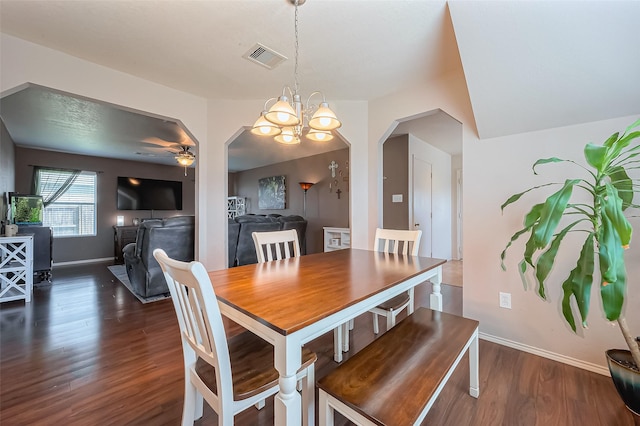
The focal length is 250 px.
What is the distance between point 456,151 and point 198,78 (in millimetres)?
5069

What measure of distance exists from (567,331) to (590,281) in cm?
95

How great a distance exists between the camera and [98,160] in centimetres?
582

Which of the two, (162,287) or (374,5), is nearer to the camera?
(374,5)

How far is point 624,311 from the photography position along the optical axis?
1635 millimetres

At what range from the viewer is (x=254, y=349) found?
1250mm

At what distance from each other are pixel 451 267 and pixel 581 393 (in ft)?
11.2

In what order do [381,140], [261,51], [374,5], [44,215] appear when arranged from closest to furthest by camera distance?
[374,5]
[261,51]
[381,140]
[44,215]

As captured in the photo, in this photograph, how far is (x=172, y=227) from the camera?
3195 millimetres

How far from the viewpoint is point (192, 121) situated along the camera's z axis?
304cm

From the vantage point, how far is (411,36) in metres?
1.88

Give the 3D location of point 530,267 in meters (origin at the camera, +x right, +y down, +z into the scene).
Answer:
(1.64, 0.42, 1.97)

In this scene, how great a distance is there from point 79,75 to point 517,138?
3843mm

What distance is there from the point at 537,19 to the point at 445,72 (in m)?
0.95

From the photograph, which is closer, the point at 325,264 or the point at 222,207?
the point at 325,264

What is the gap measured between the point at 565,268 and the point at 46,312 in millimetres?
4900

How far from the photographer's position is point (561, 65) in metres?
1.60

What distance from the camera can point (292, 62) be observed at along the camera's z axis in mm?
2254

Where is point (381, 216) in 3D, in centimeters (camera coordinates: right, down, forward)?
(75, 4, 309)

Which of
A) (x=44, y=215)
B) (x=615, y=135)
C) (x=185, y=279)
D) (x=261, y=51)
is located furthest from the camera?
(x=44, y=215)

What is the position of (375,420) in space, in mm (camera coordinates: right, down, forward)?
(183, 683, 833)

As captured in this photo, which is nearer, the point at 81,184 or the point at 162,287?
the point at 162,287

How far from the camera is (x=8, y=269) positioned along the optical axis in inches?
116
